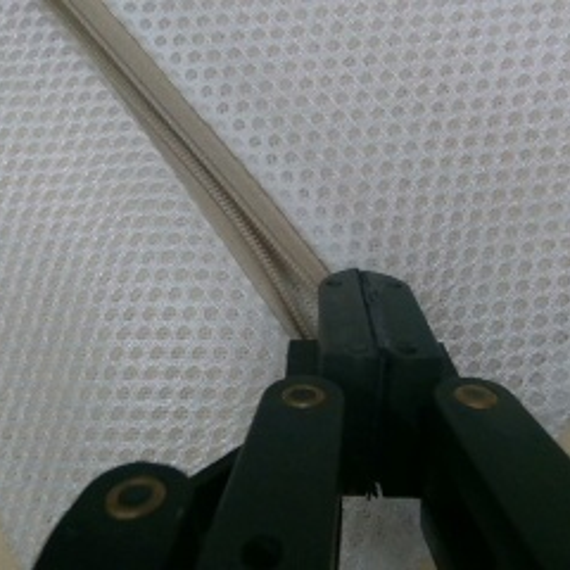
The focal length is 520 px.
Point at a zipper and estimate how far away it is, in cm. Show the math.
Position in the image: (205, 179)
Opposite edges: (176, 171), (220, 139)
Size in pixels = sqrt((220 - 176)^2 + (171 - 139)^2) = 54 px
Real size ≈ 1.3 cm
Distance from the camera = focal length * real size / size in pixels = 520 * 1.3 / 54 = 12.5 cm
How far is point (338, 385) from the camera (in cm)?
7.3
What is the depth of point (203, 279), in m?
0.115
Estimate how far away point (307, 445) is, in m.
0.061
